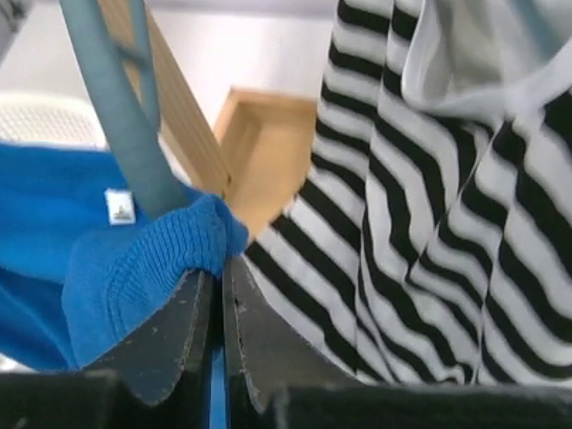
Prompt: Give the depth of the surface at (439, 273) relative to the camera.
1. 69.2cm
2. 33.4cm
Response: 2. 33.4cm

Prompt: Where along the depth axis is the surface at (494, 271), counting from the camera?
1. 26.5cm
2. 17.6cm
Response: 1. 26.5cm

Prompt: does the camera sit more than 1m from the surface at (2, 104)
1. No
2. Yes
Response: 1. No

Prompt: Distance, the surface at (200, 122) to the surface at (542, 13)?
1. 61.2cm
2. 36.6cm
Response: 2. 36.6cm

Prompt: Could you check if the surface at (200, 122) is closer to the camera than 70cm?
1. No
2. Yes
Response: 2. Yes

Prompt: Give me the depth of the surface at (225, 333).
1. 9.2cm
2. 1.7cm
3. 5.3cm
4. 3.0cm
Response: 1. 9.2cm

